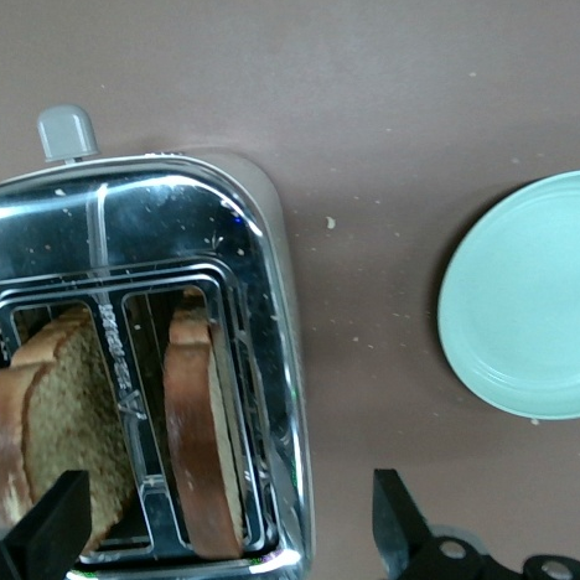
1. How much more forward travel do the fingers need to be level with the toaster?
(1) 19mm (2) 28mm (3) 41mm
3
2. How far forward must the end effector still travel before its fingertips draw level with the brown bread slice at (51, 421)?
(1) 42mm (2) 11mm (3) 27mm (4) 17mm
1
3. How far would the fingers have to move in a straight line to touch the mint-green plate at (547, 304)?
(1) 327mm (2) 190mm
1
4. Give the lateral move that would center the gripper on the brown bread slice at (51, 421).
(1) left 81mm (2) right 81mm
1
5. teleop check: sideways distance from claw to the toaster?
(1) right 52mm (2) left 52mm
2
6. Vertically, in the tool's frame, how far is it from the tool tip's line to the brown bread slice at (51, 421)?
up 5mm
